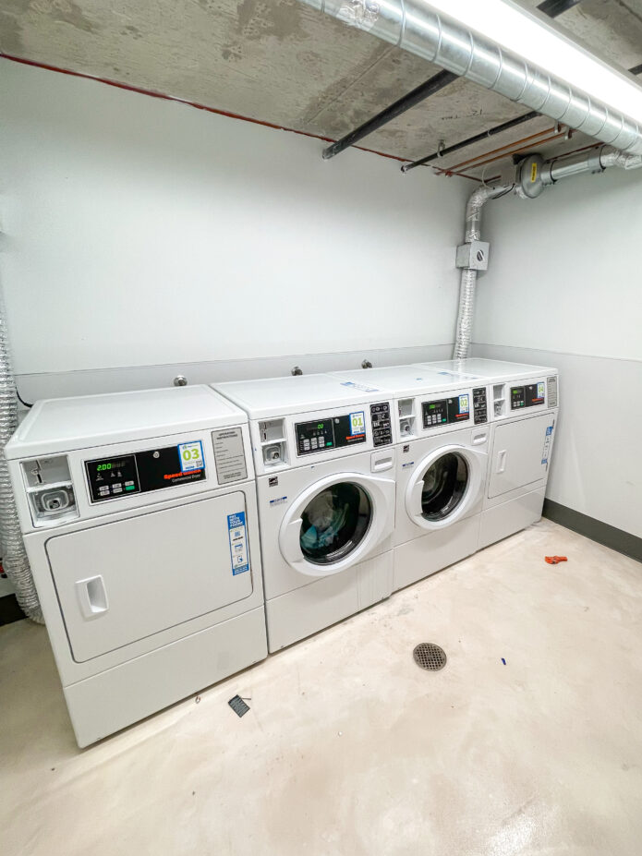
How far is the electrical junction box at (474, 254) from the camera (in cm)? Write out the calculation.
Opposite edges: (455, 256), (489, 256)
Actual size ~ 25.8 cm
Size in the image = 489 - 455 = 34 px
Focal length ~ 380 px
Distance from the camera = focal length * actual size / size in the image = 380 * 25.8 / 34 = 288.4 cm
